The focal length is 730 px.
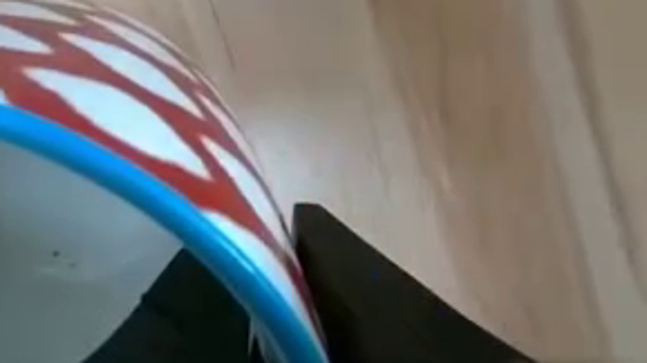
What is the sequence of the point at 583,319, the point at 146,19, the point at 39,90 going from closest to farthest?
the point at 39,90, the point at 146,19, the point at 583,319

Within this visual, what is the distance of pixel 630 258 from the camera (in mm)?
212

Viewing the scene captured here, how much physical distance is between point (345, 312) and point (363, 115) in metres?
0.124

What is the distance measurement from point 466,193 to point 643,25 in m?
0.060

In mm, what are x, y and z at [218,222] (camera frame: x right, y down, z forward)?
(-10, 4, 67)

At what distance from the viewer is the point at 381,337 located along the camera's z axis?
0.070 m

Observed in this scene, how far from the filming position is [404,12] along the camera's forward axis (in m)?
0.188

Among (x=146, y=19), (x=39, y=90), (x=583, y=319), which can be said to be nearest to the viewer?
(x=39, y=90)

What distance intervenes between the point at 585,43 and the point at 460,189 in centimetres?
4.8

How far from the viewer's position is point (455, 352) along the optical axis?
0.225 ft

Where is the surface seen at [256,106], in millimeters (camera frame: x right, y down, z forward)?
(-18, -20, 192)

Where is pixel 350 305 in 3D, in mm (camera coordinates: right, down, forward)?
(2, 12, 76)

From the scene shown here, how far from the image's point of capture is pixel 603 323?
217mm

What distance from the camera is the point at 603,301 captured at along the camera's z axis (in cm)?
21.5

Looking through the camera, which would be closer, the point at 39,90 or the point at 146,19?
the point at 39,90

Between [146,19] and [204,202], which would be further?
[146,19]

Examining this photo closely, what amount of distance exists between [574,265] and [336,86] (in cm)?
8.1

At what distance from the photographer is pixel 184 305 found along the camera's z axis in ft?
0.239

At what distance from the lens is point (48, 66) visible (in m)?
0.073

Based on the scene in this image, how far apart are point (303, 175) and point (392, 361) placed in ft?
0.439

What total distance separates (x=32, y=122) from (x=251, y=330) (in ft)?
0.095

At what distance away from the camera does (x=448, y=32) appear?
0.625 ft

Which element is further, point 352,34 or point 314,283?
point 352,34
